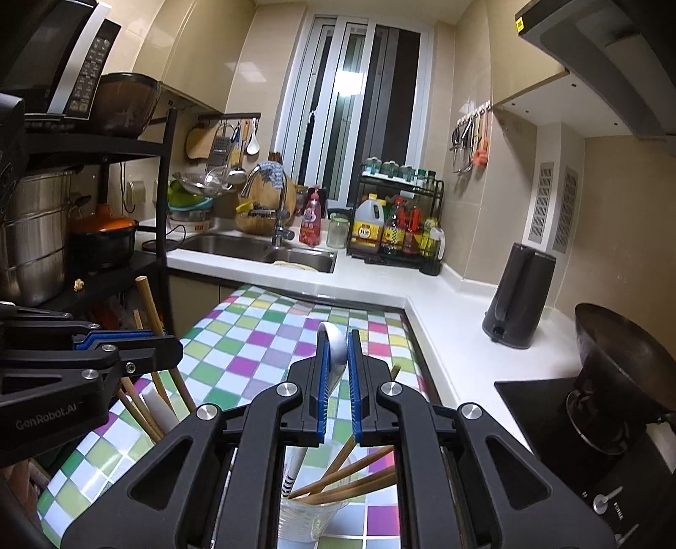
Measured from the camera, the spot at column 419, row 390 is 43.8 cm away.
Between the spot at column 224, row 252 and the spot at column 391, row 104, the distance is 118.0 cm.
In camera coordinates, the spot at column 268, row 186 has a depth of 103.0 cm.
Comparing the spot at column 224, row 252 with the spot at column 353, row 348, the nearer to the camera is the spot at column 353, row 348.
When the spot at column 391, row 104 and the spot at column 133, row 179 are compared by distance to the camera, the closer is the spot at column 133, row 179.
